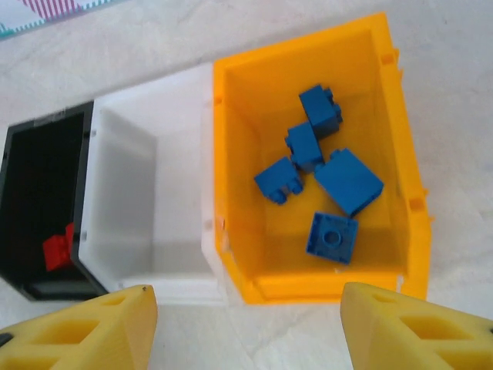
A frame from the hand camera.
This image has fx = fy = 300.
### What advance is still needed to bring the fingertips level with the orange-yellow container at column 350, row 58 (metres)? No need to be exact. Answer in a sentence.
Counting only the direction the gripper points, the orange-yellow container at column 350, row 58 is ahead of the jaw tips by 0.17 meters.

### What advance is still needed to bring the fingertips level with the blue brick at column 280, row 180 (metres)? No need to be exact. Answer in a sentence.
Counting only the direction the gripper points, the blue brick at column 280, row 180 is ahead of the jaw tips by 0.14 meters.

### What advance is still needed to bring the fingertips level with the blue lego at column 353, row 186 (metres)? No need to be exact. Answer in a sentence.
Counting only the direction the gripper points, the blue lego at column 353, row 186 is ahead of the jaw tips by 0.12 meters.

### I'm trying to aim at the orange-yellow container at column 350, row 58 — tell me the sideways and up/down shift. In metres, please. No need to be exact. Answer in a sentence.
In the plane at right angles to the fingers, the tool must move to align with the orange-yellow container at column 350, row 58 by 0.07 meters to the right and 0.06 meters up.

### distance left right from fingers to the blue brick at column 280, row 180 (metres)? No need to be exact. Answer in a sentence.
The TCP must translate sideways to align with the blue brick at column 280, row 180, by 0.03 meters to the right.

### How far should the hand move laterally to line up with the blue lego at column 353, row 186 (metres)? No need to be exact. Answer in a sentence.
The side offset from the fingertips to the blue lego at column 353, row 186 works out to 0.07 meters to the right.

